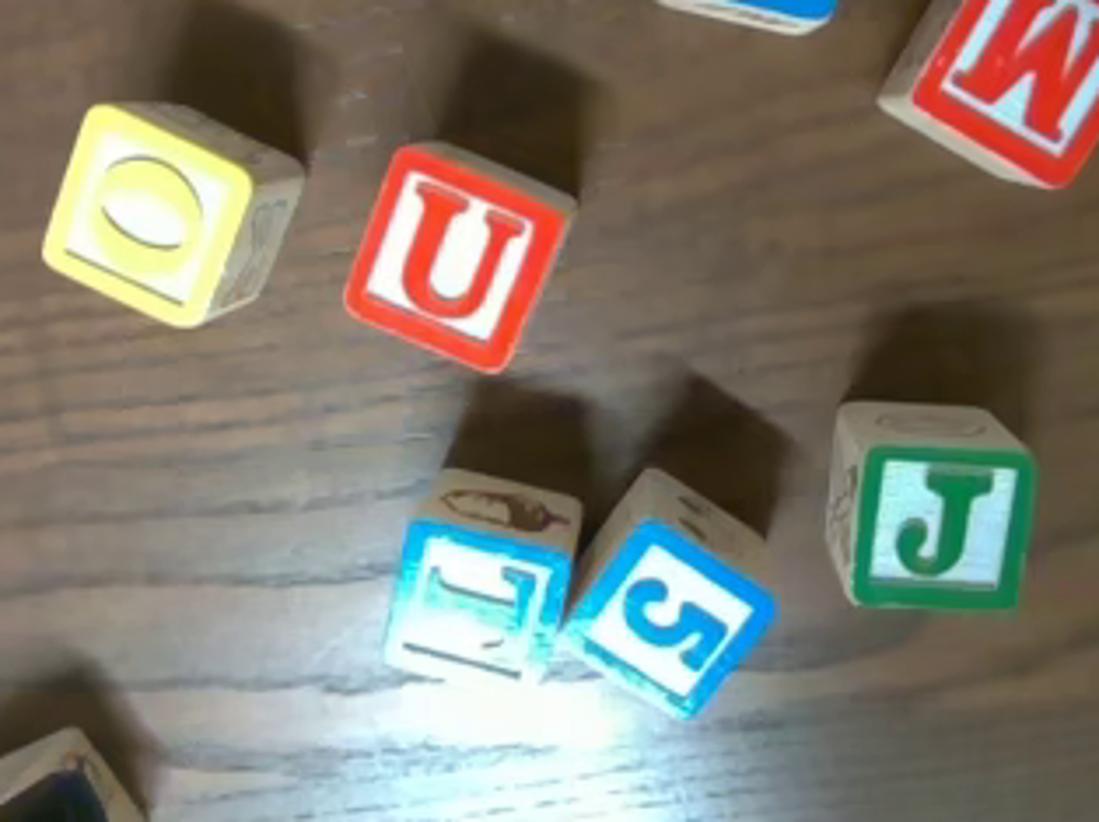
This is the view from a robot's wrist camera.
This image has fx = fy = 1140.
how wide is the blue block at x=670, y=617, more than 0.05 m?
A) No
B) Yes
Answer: A
